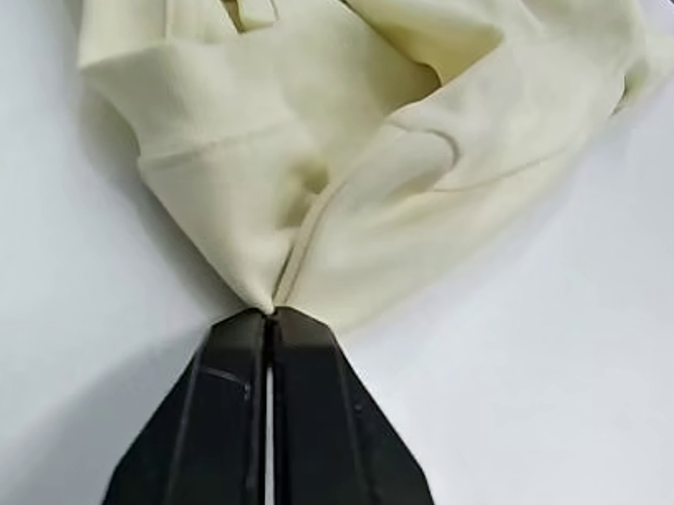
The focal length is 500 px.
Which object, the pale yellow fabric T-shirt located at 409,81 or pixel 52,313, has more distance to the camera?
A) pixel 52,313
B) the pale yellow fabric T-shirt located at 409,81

B) the pale yellow fabric T-shirt located at 409,81

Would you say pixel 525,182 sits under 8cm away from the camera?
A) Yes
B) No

B) No

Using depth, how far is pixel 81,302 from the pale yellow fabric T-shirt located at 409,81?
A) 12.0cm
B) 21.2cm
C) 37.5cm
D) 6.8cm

A) 12.0cm

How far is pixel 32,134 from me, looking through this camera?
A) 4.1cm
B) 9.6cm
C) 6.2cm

B) 9.6cm

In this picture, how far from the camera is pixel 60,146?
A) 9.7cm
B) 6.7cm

A) 9.7cm

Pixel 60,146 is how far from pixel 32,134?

0.6cm

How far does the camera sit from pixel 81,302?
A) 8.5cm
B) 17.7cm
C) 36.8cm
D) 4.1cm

A) 8.5cm

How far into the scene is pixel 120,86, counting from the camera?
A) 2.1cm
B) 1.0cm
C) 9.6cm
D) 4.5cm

C) 9.6cm

